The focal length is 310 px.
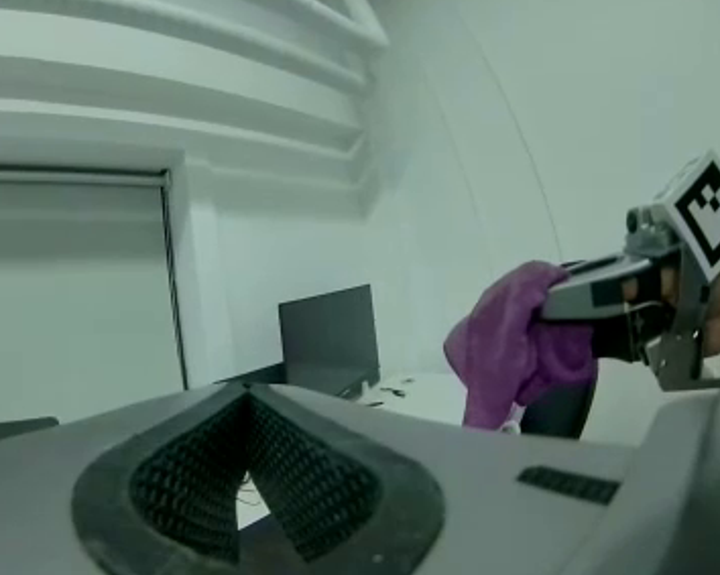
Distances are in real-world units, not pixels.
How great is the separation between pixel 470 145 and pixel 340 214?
0.705 meters

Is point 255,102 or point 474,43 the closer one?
point 255,102

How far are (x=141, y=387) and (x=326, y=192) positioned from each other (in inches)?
46.64

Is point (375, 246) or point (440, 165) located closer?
point (440, 165)

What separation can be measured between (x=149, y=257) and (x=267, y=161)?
64.6 cm

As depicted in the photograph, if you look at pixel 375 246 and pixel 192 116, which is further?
pixel 375 246

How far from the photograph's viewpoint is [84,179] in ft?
2.374

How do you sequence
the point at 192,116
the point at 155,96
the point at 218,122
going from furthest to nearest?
1. the point at 218,122
2. the point at 192,116
3. the point at 155,96

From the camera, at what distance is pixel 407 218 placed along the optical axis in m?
1.611

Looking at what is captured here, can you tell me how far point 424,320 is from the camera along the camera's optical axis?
5.361ft

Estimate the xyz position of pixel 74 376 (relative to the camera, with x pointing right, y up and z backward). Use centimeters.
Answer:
(-86.2, -33.7, -69.0)

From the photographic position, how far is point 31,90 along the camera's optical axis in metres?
0.448

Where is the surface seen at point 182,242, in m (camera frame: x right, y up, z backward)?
(-0.607, 0.145, -0.926)

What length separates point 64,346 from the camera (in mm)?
671

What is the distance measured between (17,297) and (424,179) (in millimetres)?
1783

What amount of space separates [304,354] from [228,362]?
0.257 m

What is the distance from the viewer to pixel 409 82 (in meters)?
1.485

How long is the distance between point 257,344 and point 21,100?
1.174 meters

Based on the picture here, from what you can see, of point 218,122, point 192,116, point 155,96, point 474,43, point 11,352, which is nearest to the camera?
point 11,352

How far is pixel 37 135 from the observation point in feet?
1.561

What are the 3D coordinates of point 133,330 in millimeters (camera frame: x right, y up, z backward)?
(-756, -179, -863)

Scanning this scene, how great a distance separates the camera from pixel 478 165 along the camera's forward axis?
138.9 centimetres

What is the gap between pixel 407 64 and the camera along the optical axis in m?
1.473
